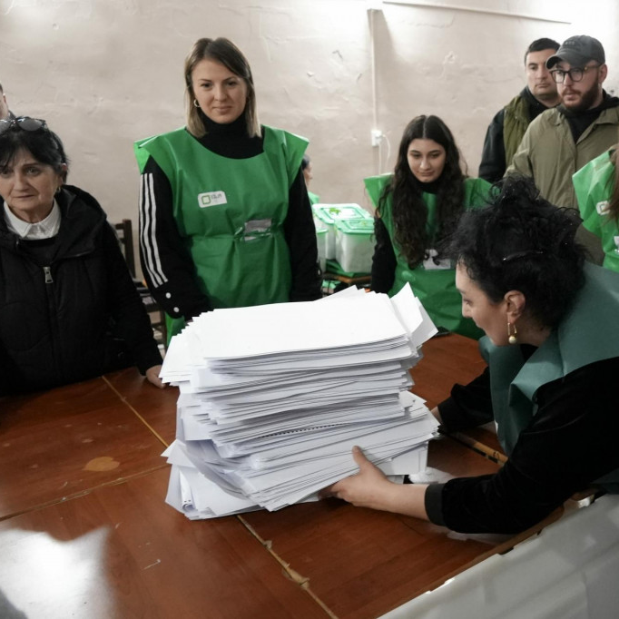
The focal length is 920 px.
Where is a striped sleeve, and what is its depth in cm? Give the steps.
Pixel: (166, 248)
Edge pixels: (147, 161), (184, 317)
Apparent span = sqrt((184 - 147)^2 + (317 - 161)^2) = 160 px
Actual span ≈ 42.5 cm
Distance = focal length * actual span / apparent span = 920 * 42.5 / 160 = 244.4 cm
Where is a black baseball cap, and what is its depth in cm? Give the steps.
Pixel: (578, 52)
Edge pixels: (545, 63), (602, 47)
Apparent span = sqrt((602 - 545)^2 + (63 - 47)^2) = 59 px
Actual span ≈ 18.9 cm
Distance = focal length * actual span / apparent span = 920 * 18.9 / 59 = 294.7 cm
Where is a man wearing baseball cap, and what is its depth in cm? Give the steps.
Pixel: (570, 122)
Edge pixels: (546, 198), (596, 40)
Apparent span = sqrt((596 - 546)^2 + (198 - 40)^2) = 166 px
Actual span ≈ 55.0 cm
Distance = focal length * actual span / apparent span = 920 * 55.0 / 166 = 304.8 cm
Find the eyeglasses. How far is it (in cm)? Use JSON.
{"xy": [16, 122], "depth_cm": 216.6}
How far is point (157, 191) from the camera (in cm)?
241.2
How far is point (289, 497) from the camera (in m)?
1.645
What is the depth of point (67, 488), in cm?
171.5
